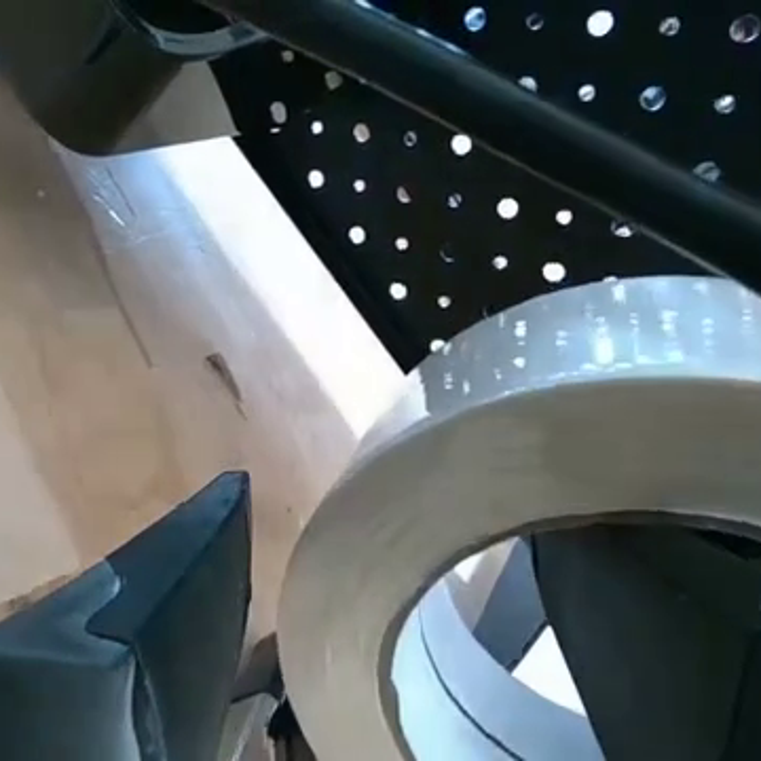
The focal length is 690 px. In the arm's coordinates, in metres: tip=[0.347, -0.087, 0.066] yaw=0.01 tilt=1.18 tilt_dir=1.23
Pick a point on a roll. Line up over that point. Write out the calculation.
Roll: pixel (637, 457)
Spot straight below the gripper: (399, 499)
Gap right in the picture ≈ -0.002 m
Gap up in the picture ≈ -0.013 m, ignoring height (the point only appears above the landing spot because of the viewpoint)
Picture right, in the arm's axes = (cos(yaw), sin(yaw)) = (cos(0.01), sin(0.01)) = (1.000, 0.010)
Picture up, in the arm's axes = (-sin(yaw), cos(yaw)) = (-0.010, 1.000)
Move = gap right · picture right + gap up · picture up = -0.002 · (1.000, 0.010) + (-0.013) · (-0.010, 1.000) = (-0.002, -0.013) m
New position = tip + move = (0.347, -0.087) + (-0.002, -0.013) = (0.345, -0.100) m
Distance to move = √((-0.002)² + (-0.013)²) = 0.013 m
Already lined up (within 0.02 m)? 0.013 < 0.02, so yes
